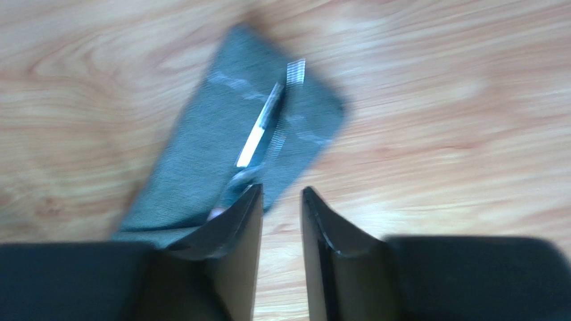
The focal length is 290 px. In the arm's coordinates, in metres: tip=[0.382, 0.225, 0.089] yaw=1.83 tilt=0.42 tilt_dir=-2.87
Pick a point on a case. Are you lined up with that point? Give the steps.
Case: pixel (201, 167)
Where the gripper would land: (281, 152)
Offset right in the picture ≈ -0.056 m
Offset up in the picture ≈ -0.012 m
Picture right, in the arm's axes = (cos(yaw), sin(yaw)) = (cos(1.83), sin(1.83)) = (-0.256, 0.967)
Picture up, in the arm's axes = (-sin(yaw), cos(yaw)) = (-0.967, -0.256)
Move = offset right × picture right + offset up × picture up = -0.056 × (-0.256, 0.967) + (-0.012) × (-0.967, -0.256) = (0.026, -0.051) m
New position = tip + move = (0.382, 0.225) + (0.026, -0.051) = (0.408, 0.174) m
Length of the move = √(0.026² + (-0.051)²) = 0.057 m
Lined up (within 0.02 m)? 0.057 ≥ 0.02, so no
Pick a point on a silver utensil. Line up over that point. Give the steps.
Silver utensil: pixel (258, 137)
Where the gripper would land: (281, 152)
Offset right in the picture ≈ -0.015 m
Offset up in the picture ≈ 0.011 m
Picture right, in the arm's axes = (cos(yaw), sin(yaw)) = (cos(1.83), sin(1.83)) = (-0.256, 0.967)
Picture up, in the arm's axes = (-sin(yaw), cos(yaw)) = (-0.967, -0.256)
Move = offset right × picture right + offset up × picture up = -0.015 × (-0.256, 0.967) + 0.011 × (-0.967, -0.256) = (-0.007, -0.017) m
New position = tip + move = (0.382, 0.225) + (-0.007, -0.017) = (0.375, 0.208) m
Length of the move = √((-0.007)² + (-0.017)²) = 0.018 m
Lined up to begin with (within 0.02 m)? 0.018 < 0.02, so yes
